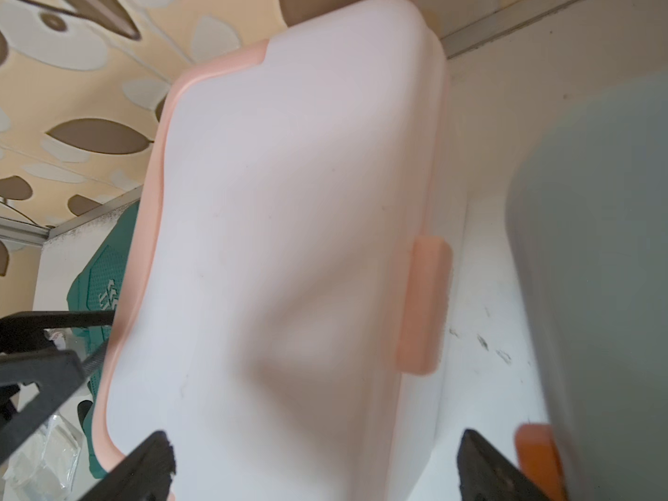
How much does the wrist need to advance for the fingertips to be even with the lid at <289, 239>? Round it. ~5 cm.
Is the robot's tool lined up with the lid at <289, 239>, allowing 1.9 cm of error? No.
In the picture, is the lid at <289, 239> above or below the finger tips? Above.
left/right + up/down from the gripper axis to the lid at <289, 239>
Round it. 1 cm to the left, 4 cm up.
